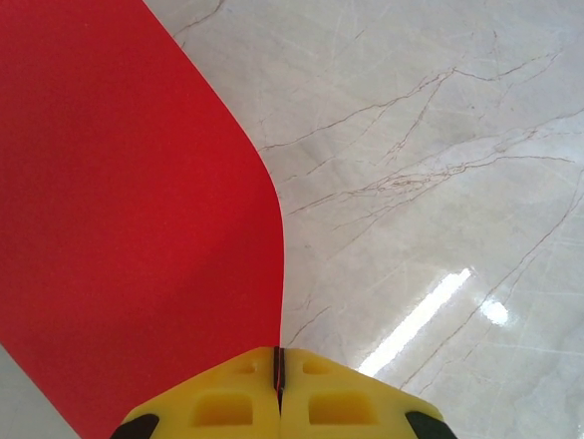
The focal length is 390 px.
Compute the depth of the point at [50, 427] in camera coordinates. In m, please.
0.115 meters
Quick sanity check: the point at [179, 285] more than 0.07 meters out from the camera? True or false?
true
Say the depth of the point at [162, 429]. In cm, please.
5.7 centimeters
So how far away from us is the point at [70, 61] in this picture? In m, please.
0.119 meters
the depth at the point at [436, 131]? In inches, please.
5.8 inches
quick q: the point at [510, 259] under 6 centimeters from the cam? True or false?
false
